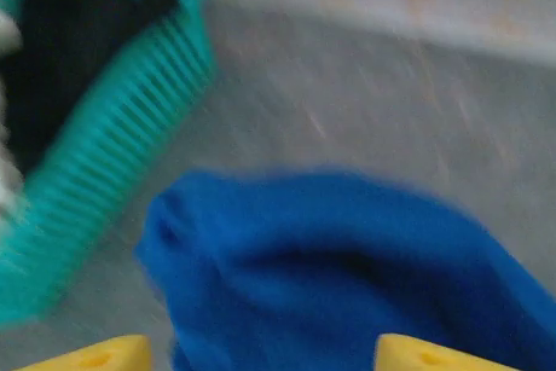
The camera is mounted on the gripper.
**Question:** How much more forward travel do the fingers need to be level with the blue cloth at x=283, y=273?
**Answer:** 87 millimeters

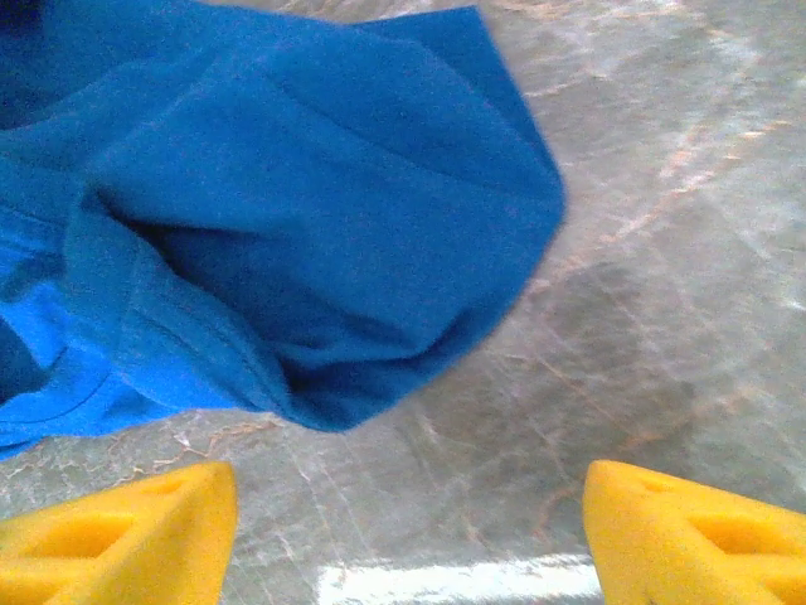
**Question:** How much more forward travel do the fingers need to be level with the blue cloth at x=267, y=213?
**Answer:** 62 millimeters

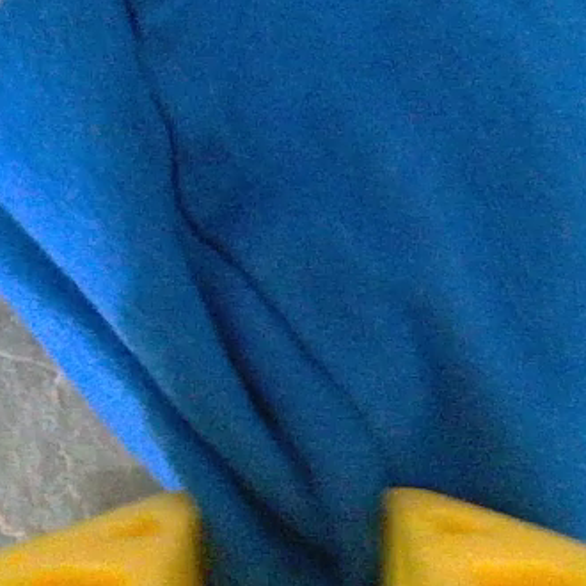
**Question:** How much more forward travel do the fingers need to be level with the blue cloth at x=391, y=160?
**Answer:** 29 millimeters

